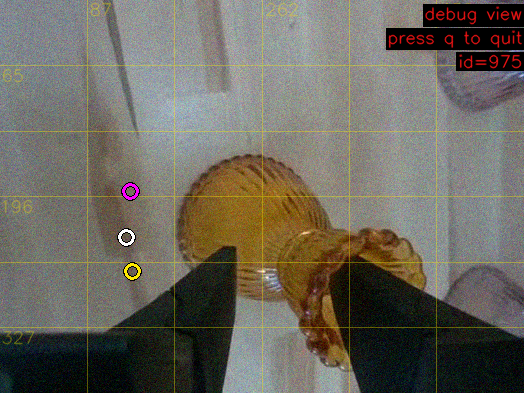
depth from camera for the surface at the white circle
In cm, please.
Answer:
15.1 cm
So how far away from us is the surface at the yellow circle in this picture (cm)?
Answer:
15.5 cm
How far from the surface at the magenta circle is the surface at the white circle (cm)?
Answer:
2.0 cm
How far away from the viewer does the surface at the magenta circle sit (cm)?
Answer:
14.9 cm
